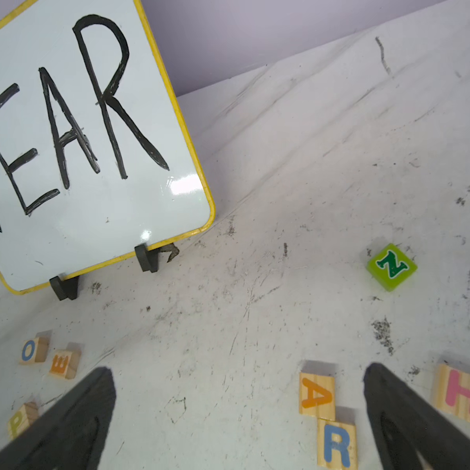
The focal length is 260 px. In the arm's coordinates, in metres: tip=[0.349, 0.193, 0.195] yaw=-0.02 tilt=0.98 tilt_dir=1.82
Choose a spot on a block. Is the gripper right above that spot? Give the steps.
Block: at (316, 396)
Where the gripper would land: (305, 375)
Gap right in the image ≈ 0.007 m
Gap up in the image ≈ -0.015 m
Image right, in the arm's axes = (cos(yaw), sin(yaw)) = (cos(-0.02), sin(-0.02)) = (1.000, -0.020)
Image up, in the arm's axes = (-sin(yaw), cos(yaw)) = (0.020, 1.000)
Move = gap right × image right + gap up × image up = 0.007 × (1.000, -0.020) + (-0.015) × (0.020, 1.000) = (0.007, -0.015) m
Goal = tip + move = (0.349, 0.193) + (0.007, -0.015) = (0.356, 0.178) m
Length of the move = √(0.007² + (-0.015)²) = 0.017 m
Lined up (within 0.02 m)? 0.017 < 0.02, so yes
